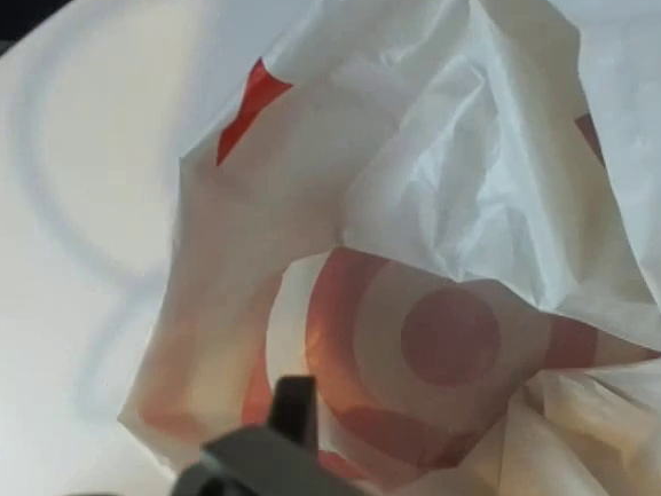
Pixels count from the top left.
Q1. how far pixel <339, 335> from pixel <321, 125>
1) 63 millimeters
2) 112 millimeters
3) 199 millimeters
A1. 2

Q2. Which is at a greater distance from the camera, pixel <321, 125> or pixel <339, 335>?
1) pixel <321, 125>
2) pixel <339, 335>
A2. 2

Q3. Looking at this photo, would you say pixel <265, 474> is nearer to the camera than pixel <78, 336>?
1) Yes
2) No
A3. 1

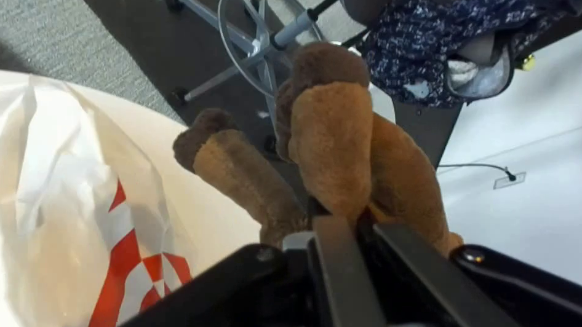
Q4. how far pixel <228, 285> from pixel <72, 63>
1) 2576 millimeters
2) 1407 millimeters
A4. 2

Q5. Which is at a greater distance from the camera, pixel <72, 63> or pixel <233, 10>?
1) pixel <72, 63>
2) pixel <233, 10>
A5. 2

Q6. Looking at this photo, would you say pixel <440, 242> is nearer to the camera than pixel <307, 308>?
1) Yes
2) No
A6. 2

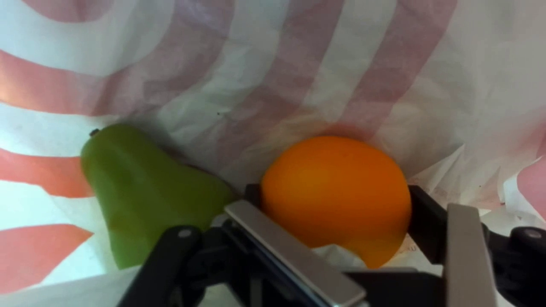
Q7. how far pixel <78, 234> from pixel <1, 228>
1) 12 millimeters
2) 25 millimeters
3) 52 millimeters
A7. 3

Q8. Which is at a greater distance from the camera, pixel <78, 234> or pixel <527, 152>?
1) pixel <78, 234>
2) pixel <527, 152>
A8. 1

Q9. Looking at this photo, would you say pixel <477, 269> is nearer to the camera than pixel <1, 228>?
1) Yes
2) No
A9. 1

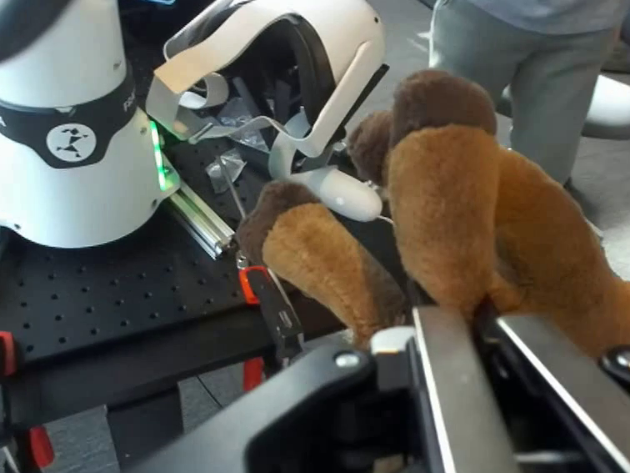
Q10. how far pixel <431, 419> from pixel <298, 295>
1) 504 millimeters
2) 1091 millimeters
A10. 1

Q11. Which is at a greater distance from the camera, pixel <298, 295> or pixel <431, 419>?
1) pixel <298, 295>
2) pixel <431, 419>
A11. 1

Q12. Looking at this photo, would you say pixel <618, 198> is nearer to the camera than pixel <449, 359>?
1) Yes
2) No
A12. 2

